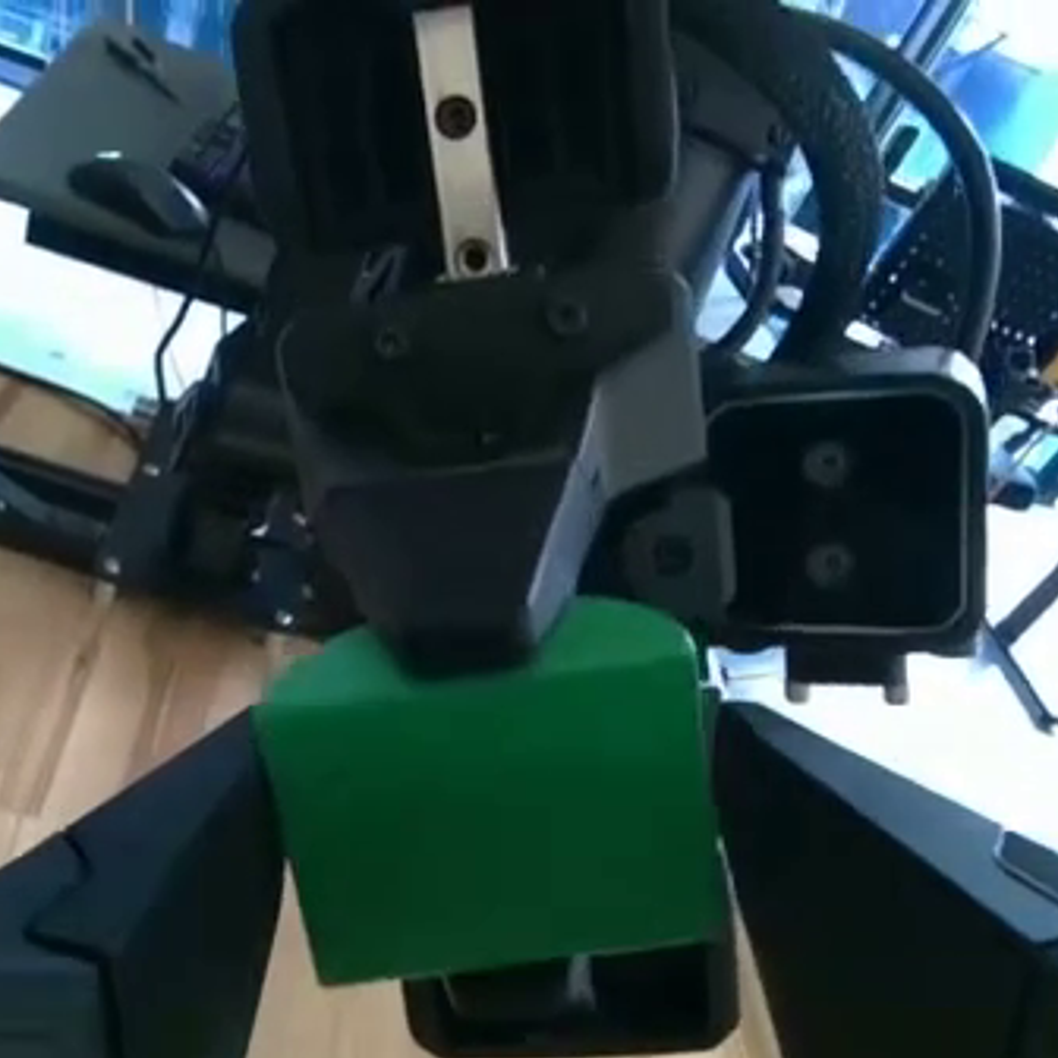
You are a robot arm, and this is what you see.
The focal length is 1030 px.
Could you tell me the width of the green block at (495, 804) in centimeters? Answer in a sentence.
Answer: I'd put it at 3.8 cm.
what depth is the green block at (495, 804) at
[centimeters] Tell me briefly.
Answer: Roughly 9.1 cm.
